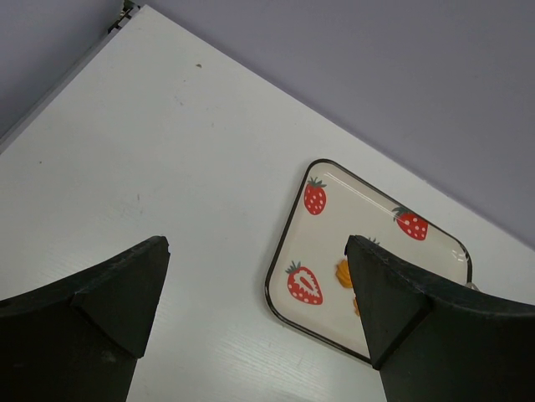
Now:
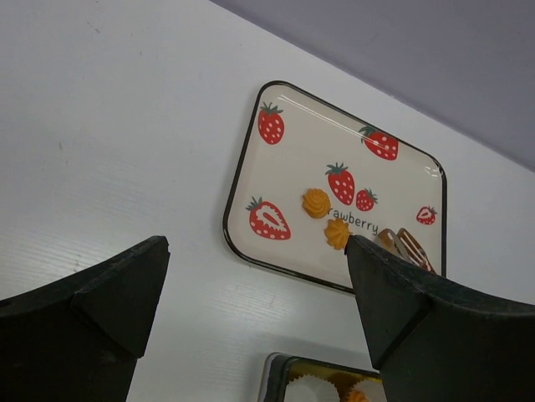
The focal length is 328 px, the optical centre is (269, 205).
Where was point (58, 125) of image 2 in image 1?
[139, 179]
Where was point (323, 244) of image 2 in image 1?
[351, 314]
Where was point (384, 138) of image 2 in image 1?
[414, 219]
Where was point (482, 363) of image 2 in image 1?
on the gripper
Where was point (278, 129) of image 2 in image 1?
[321, 201]
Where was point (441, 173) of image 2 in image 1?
[467, 259]
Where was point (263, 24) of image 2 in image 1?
[316, 108]
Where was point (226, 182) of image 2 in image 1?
[270, 245]
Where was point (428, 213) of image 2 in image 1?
hidden
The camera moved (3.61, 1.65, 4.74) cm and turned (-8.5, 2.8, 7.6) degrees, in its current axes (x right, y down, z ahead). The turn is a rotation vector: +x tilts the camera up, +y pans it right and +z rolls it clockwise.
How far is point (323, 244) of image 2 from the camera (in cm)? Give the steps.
Match in image 1: (351, 314)
Lens distortion: small
With the camera's turn undone = (351, 314) rotated by (8.5, -2.8, -7.6) degrees = (342, 251)
Disparity in x = 342 - 323 = 19 px
Pixels from centre = 342 - 269 = 73 px
Depth = (focal length * move right - pixels from centre * move ahead) / disparity = (328 * 3.61 - 73 * 4.74) / 19 = (1184.08 - 346.02) / 19 = 838.06 / 19 = 44.1 cm
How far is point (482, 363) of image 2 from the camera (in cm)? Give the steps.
Match in image 1: it moves with the camera, so can't triangulate
Estimated depth ~ 5.9 cm
